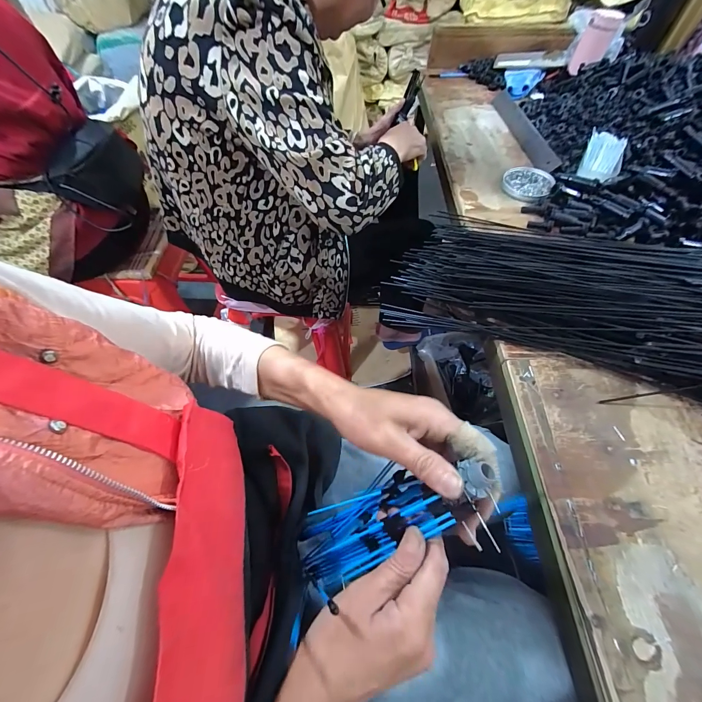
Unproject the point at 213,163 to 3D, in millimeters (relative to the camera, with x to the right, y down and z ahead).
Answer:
(-236, -322, 551)

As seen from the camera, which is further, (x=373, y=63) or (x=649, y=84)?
(x=373, y=63)

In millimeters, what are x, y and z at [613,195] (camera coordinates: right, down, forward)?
(429, -253, 525)

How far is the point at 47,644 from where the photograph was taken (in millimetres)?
143

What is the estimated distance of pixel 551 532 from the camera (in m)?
0.315

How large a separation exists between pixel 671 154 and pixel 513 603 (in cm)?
71.8

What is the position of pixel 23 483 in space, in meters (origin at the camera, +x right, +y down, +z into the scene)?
(-0.137, 0.055, 0.134)

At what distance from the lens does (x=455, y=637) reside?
32.2cm

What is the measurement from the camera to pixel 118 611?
168 mm

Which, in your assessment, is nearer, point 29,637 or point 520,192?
point 29,637

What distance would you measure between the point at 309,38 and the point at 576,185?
0.477 meters

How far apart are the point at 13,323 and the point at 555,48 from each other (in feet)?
3.858

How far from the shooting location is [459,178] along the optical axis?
2.015 ft

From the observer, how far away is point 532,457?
35.3cm

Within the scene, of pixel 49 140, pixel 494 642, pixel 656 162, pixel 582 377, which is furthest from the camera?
pixel 49 140

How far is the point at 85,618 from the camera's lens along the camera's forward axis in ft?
0.517

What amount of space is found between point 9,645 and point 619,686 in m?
0.399

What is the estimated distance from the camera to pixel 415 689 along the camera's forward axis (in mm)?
303

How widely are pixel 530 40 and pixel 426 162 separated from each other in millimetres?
1069

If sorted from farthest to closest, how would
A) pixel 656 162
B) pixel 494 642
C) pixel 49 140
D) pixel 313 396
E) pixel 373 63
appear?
pixel 373 63 → pixel 49 140 → pixel 656 162 → pixel 494 642 → pixel 313 396

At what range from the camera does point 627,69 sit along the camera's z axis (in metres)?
0.694

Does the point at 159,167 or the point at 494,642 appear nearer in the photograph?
the point at 494,642

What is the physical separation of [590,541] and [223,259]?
74.0 cm
